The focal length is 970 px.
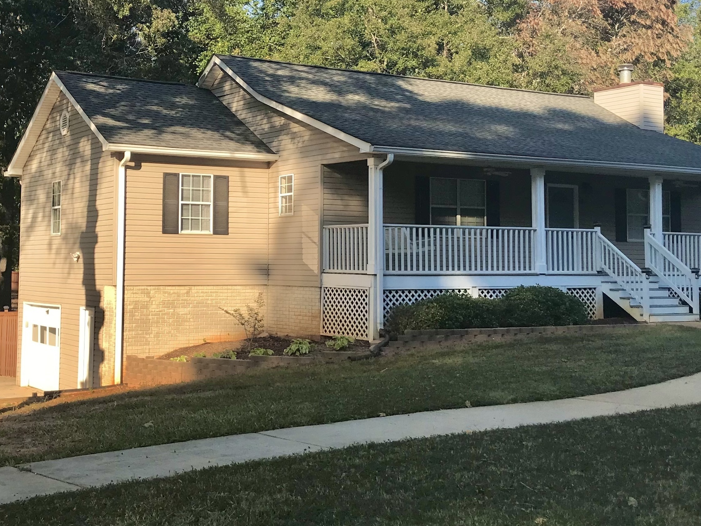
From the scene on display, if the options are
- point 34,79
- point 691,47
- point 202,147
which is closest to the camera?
point 202,147

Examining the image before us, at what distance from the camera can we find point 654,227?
859 inches

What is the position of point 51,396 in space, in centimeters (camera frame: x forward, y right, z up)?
(1649, -518, -232)

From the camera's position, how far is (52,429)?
33.7 feet

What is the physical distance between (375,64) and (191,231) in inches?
1046

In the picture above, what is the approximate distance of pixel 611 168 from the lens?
795 inches

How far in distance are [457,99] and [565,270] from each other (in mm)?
5651

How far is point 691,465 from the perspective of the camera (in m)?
8.26

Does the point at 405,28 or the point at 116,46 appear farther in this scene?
the point at 405,28

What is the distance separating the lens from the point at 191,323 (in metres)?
18.9

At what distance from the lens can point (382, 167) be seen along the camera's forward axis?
1710cm

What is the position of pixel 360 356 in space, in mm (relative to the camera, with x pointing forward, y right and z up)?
(15971, 144, -1521)

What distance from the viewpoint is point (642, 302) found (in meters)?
20.1

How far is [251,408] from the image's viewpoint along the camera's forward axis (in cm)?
1120

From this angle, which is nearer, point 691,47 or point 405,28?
point 405,28

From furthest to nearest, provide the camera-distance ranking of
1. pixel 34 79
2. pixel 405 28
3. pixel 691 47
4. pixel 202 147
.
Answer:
pixel 691 47, pixel 405 28, pixel 34 79, pixel 202 147

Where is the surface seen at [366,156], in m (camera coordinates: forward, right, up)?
(17.28, 0.28, 1.91)

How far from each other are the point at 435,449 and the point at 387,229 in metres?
9.76

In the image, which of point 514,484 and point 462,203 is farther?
point 462,203

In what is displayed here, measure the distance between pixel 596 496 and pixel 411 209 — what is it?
1310 cm

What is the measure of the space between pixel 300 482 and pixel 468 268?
12.0m

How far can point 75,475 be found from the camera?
7799mm

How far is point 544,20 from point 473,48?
5.75m
